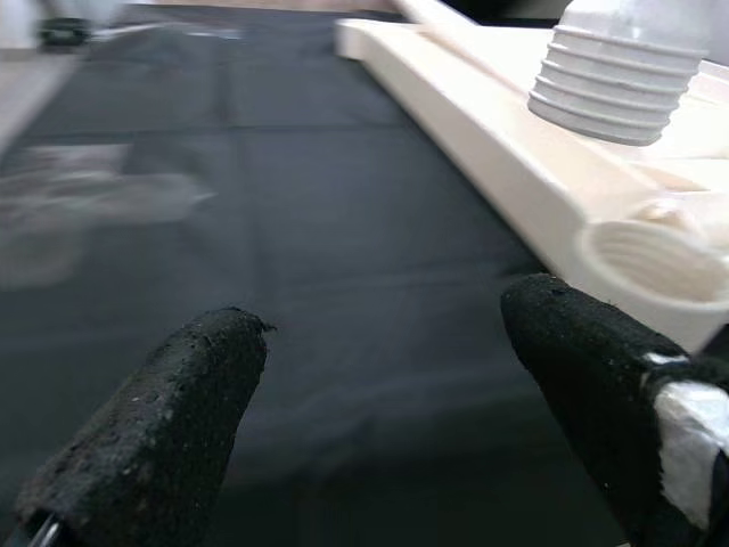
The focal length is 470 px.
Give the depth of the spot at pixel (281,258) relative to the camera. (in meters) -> It's 0.232 meters away.
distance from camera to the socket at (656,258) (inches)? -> The camera is 6.8 inches from the socket at (656,258).
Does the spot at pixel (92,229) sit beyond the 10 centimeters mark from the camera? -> Yes.
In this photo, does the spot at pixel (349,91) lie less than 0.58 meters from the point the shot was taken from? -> Yes.
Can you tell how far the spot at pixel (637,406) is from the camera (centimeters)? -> I'd estimate 6.2 centimeters.
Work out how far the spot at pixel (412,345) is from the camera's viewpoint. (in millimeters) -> Approximately 192 millimeters.
